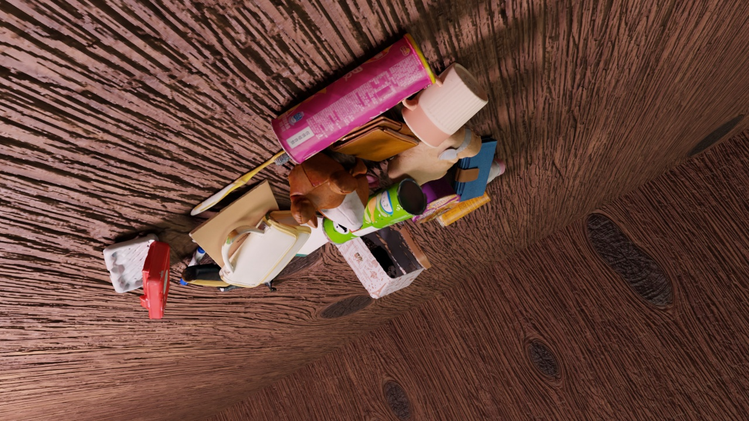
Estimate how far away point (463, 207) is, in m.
1.377
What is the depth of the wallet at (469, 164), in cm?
113.6
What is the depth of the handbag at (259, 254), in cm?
96.9
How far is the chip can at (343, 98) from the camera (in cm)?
69.6
